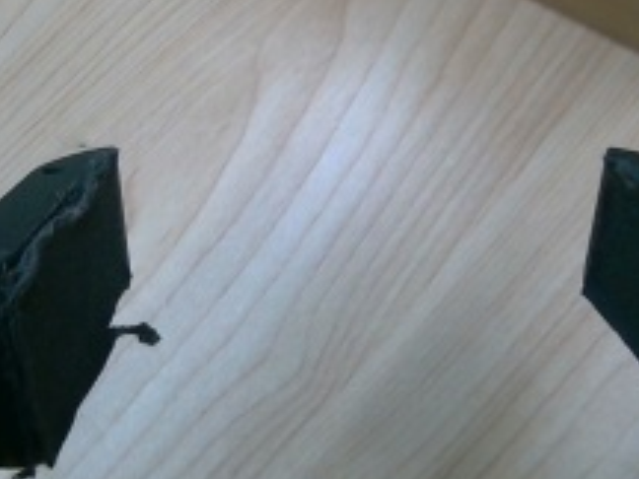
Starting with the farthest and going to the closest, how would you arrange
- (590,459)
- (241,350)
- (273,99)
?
(273,99) → (241,350) → (590,459)

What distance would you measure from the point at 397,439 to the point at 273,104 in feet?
0.314

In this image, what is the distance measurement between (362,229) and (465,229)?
25 millimetres

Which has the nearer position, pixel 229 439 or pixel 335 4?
pixel 229 439

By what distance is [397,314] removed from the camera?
0.498 feet

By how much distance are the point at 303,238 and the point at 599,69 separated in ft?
0.292

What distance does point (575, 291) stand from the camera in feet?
0.480

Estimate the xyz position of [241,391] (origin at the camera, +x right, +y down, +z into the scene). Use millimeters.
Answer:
(-18, 35, 152)

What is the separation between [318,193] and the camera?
0.168 metres

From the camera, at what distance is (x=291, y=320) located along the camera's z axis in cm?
15.6

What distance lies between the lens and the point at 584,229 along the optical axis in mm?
151

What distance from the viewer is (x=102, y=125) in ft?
0.626

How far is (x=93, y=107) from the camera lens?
19.4 cm

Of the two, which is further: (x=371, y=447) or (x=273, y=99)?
(x=273, y=99)

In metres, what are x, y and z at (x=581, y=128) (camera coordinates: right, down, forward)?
(0.066, -0.028, 0.161)

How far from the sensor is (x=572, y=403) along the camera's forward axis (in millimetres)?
138

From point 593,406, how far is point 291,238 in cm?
7.9

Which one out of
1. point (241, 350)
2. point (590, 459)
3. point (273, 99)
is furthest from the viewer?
point (273, 99)

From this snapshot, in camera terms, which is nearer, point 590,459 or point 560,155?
point 590,459

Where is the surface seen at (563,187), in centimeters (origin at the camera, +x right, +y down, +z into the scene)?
(5.9, -1.3, 15.6)

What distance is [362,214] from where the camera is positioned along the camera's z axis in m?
0.163

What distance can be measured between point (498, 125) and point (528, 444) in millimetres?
78

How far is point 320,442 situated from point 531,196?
0.250 ft
